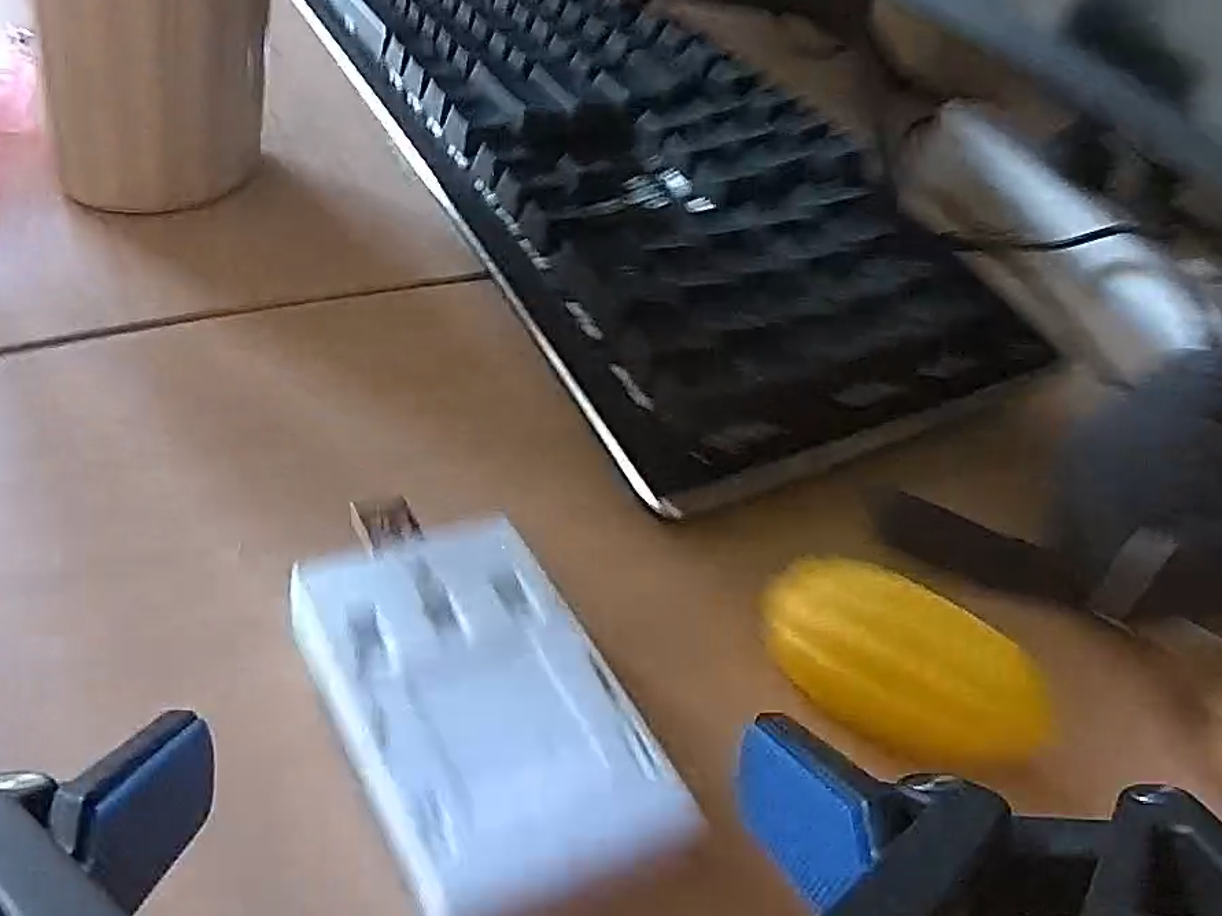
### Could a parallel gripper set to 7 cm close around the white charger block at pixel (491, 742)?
Yes.

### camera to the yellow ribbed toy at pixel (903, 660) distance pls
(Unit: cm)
Roughly 20.0 cm.

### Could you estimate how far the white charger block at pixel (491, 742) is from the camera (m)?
Roughly 0.175 m.

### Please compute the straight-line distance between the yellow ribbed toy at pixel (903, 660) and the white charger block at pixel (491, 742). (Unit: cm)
Roughly 9.3 cm.

